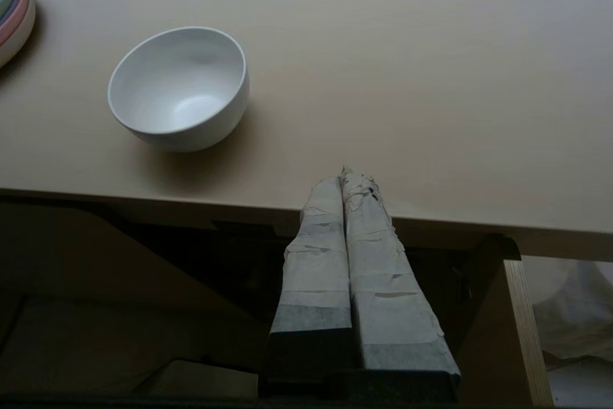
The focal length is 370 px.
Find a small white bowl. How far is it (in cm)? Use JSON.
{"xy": [180, 81], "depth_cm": 35.3}
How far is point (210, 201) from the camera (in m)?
0.314
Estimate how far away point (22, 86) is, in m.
0.385
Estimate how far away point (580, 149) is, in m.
0.307
